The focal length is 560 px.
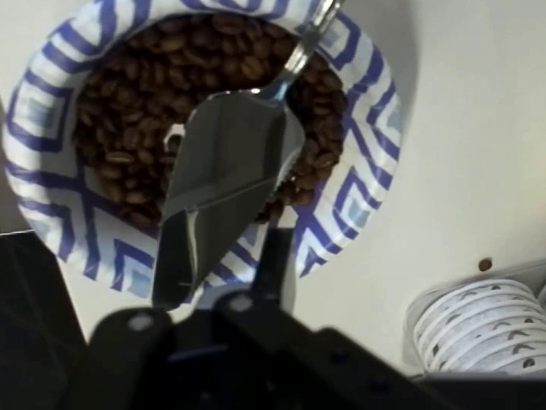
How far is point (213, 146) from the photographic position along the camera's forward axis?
225 mm

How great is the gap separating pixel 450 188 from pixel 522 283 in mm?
116

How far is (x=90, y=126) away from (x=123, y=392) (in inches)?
6.07

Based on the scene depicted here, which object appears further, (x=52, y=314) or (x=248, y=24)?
(x=52, y=314)

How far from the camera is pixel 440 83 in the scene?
0.855 ft

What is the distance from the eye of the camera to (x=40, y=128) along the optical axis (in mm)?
207

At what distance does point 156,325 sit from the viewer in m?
0.110

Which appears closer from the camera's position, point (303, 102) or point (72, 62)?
point (72, 62)

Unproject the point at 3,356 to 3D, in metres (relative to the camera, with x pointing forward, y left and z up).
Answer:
(1.655, 0.733, -0.416)

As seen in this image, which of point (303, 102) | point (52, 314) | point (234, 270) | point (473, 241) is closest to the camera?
point (303, 102)

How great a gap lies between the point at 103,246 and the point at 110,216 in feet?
0.045

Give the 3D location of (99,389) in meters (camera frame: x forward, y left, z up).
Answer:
(0.095, 0.027, -0.029)

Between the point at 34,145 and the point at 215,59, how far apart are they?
7.1 centimetres

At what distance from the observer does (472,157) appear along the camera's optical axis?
29.3cm

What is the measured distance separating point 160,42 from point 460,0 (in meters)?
0.130

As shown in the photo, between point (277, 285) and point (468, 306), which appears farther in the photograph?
point (468, 306)

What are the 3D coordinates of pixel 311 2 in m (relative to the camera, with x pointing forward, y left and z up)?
(0.192, -0.013, 0.070)

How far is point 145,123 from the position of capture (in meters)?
0.232

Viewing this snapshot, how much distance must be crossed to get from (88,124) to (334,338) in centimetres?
16.4

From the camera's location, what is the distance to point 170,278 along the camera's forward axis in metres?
0.247

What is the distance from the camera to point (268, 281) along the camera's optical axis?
12.8cm

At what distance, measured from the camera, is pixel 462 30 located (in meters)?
0.246

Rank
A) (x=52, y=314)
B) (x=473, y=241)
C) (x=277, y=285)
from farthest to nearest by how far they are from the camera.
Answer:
(x=52, y=314) → (x=473, y=241) → (x=277, y=285)
